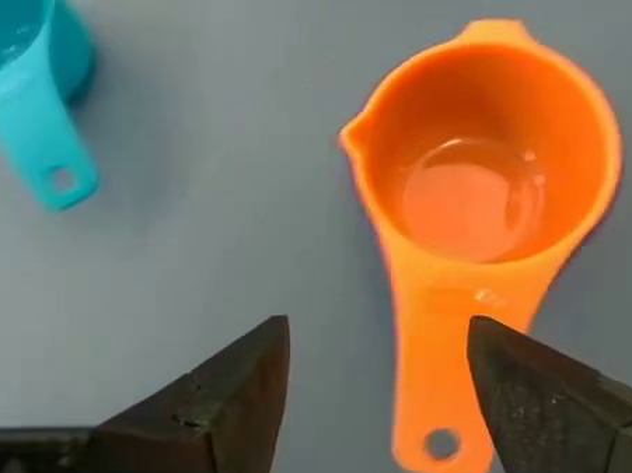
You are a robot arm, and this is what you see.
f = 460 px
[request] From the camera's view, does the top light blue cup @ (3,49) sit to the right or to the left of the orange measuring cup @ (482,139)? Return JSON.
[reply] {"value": "left"}
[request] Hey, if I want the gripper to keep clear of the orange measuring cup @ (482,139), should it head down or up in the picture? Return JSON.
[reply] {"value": "down"}
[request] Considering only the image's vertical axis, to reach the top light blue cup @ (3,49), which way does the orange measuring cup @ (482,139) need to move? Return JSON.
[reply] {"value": "up"}
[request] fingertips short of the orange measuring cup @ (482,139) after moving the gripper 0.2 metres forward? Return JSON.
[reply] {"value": false}
